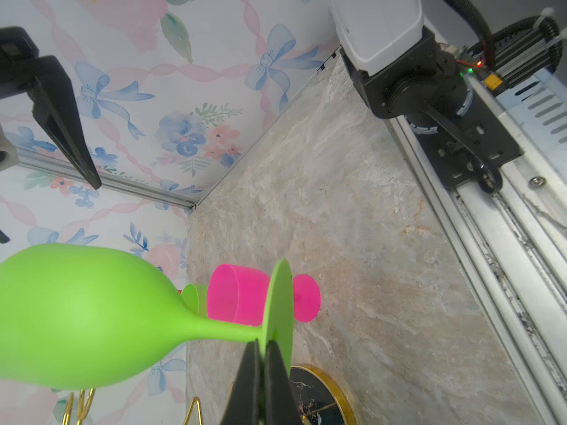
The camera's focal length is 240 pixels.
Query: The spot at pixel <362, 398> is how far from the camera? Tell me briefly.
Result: The depth of the spot at pixel <362, 398> is 31.9 centimeters.
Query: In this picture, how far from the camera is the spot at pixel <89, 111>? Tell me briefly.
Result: The camera sees the spot at pixel <89, 111> at a depth of 53.7 centimeters.
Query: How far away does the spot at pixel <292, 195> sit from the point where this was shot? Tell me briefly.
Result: From the lens, the spot at pixel <292, 195> is about 48.9 centimeters away.
